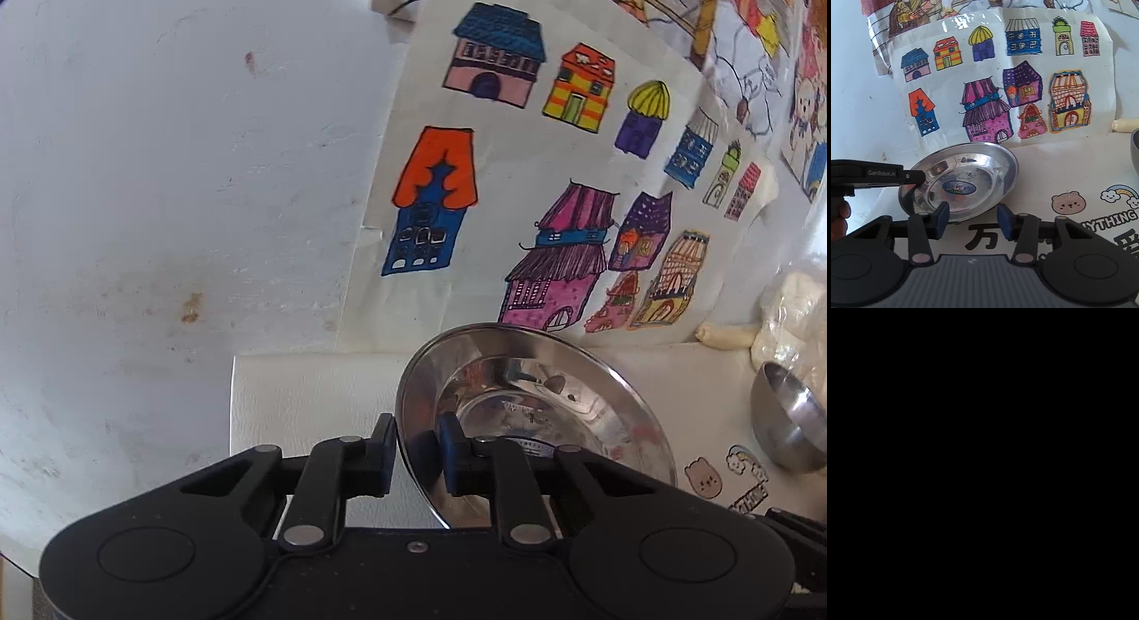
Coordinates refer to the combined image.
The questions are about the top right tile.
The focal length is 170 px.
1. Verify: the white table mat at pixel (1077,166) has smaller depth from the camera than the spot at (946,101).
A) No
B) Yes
B
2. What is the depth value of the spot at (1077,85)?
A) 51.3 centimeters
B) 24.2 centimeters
B
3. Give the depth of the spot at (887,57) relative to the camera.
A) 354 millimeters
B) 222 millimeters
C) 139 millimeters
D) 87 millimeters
B
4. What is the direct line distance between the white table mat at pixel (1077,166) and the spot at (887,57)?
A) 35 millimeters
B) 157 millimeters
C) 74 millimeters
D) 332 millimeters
D
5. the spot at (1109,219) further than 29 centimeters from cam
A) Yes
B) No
B
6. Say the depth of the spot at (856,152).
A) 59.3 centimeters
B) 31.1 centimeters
B
